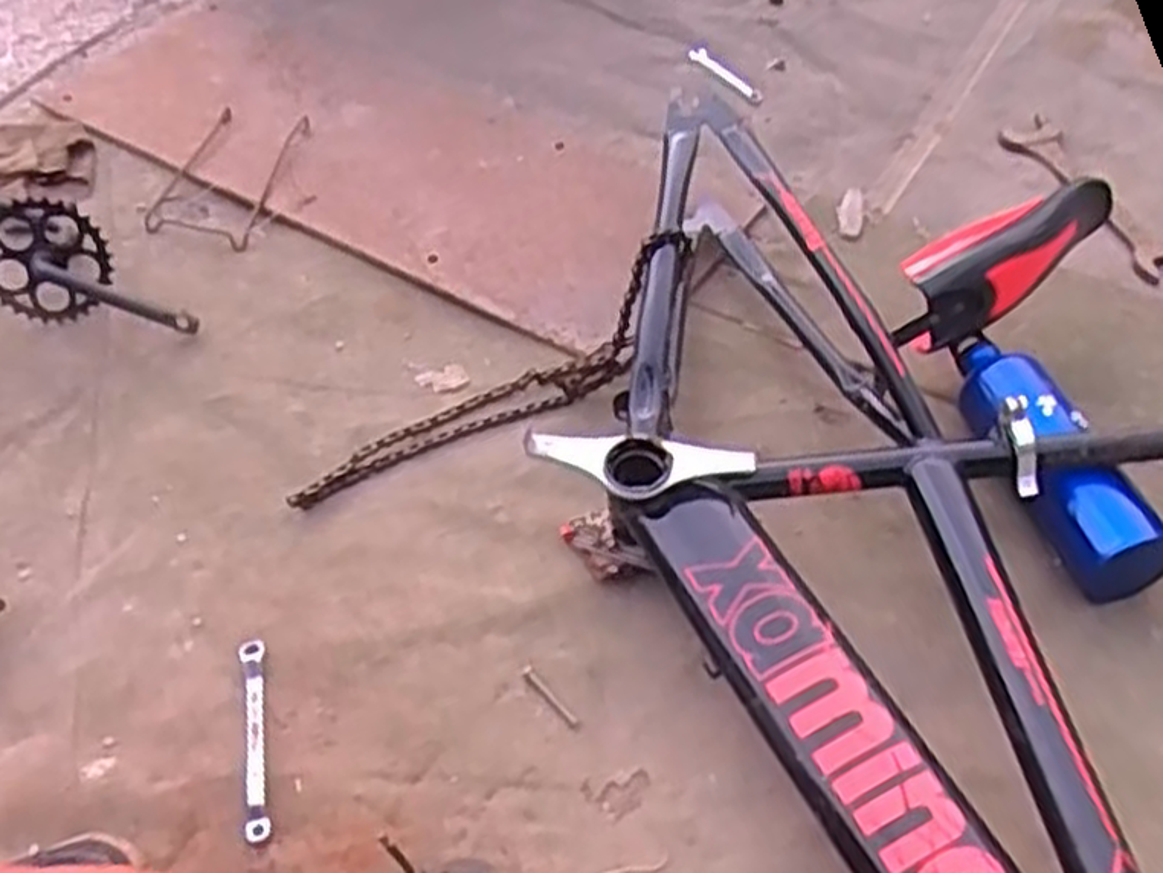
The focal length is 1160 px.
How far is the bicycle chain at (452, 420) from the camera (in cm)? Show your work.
Edges: (303, 509), (683, 235)
Actual size ≈ 36.8 cm
Size in pixels = √((683 − 303)² + (509 − 235)²) = 468 px
Distance from the camera = focal length × actual size ÷ size in pixels = 1160 × 36.8 ÷ 468 = 91.2 cm
